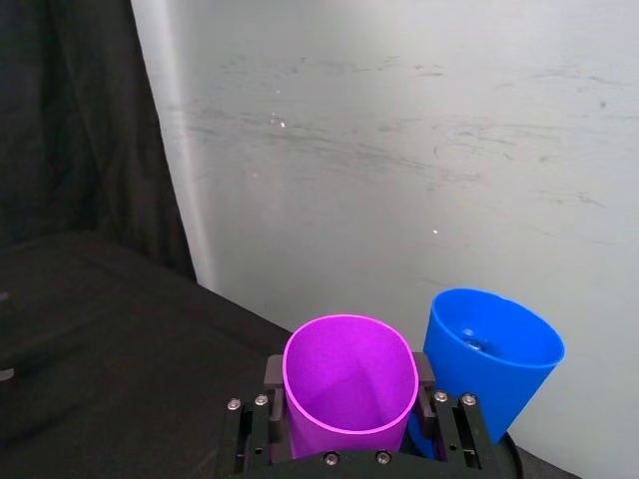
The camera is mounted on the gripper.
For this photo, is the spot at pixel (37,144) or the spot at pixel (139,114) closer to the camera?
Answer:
the spot at pixel (37,144)
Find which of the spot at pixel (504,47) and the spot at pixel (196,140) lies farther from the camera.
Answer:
the spot at pixel (196,140)
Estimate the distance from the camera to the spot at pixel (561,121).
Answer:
481 mm
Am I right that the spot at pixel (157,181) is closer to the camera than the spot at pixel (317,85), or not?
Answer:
nope
